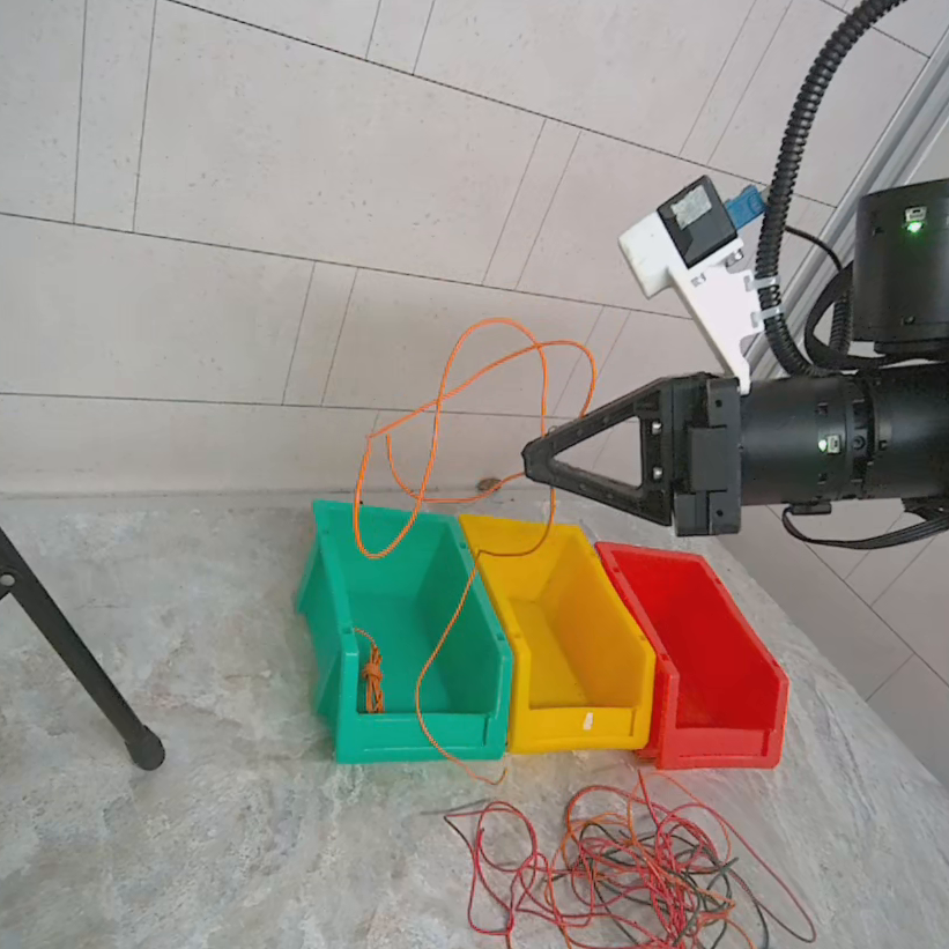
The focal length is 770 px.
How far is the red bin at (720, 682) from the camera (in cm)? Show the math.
Real size: about 18.1 cm
Opposite edges: (676, 552), (727, 767)
Size in the image = sqrt((727 - 676)^2 + (767 - 552)^2) = 221 px
Distance = focal length * real size / size in the image = 770 * 18.1 / 221 = 63.1 cm
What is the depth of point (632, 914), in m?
0.50
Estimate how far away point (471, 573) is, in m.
0.57
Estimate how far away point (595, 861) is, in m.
0.52
